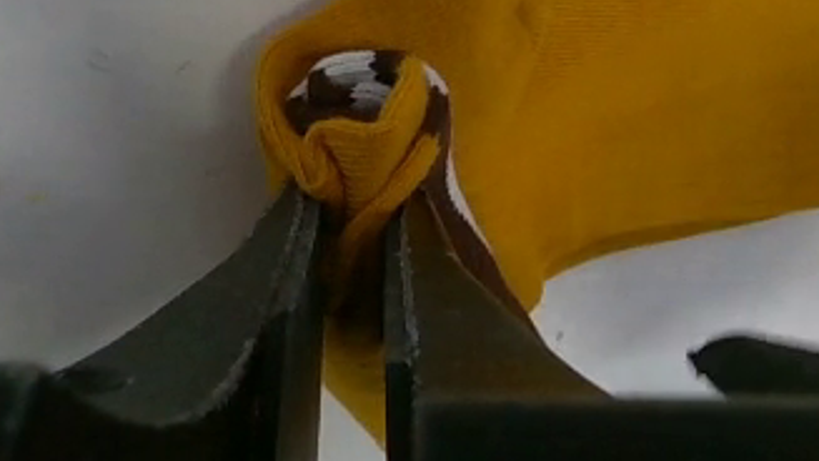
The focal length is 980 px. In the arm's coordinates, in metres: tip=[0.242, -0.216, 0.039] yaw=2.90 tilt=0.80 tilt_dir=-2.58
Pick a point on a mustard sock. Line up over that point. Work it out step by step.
Mustard sock: pixel (652, 78)
Spot straight below the gripper: (265, 136)
Error right in the picture ≈ 0.092 m
Error up in the picture ≈ -0.004 m
Picture right, in the arm's axes = (cos(yaw), sin(yaw)) = (cos(2.90), sin(2.90)) = (-0.971, 0.239)
Picture up, in the arm's axes = (-sin(yaw), cos(yaw)) = (-0.239, -0.971)
Move = error right * picture right + error up * picture up = 0.092 * (-0.971, 0.239) + (-0.004) * (-0.239, -0.971) = (-0.088, 0.026) m
Target = tip + move = (0.242, -0.216) + (-0.088, 0.026) = (0.154, -0.190) m
Distance to move = sqrt((-0.088)^2 + 0.026^2) = 0.092 m
Lined up to begin with (within 0.02 m)? 0.092 >= 0.02, so no
